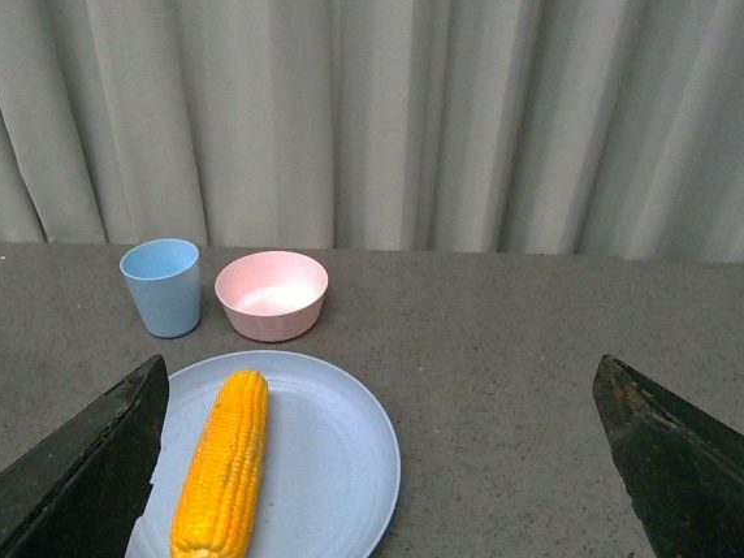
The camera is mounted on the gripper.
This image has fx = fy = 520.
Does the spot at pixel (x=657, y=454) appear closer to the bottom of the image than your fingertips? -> Yes.
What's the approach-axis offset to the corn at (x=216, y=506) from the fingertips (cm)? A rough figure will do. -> Approximately 12cm.
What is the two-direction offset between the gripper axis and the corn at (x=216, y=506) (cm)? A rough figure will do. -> Left 8cm and down 23cm.
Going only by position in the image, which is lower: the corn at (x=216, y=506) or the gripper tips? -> The corn at (x=216, y=506).
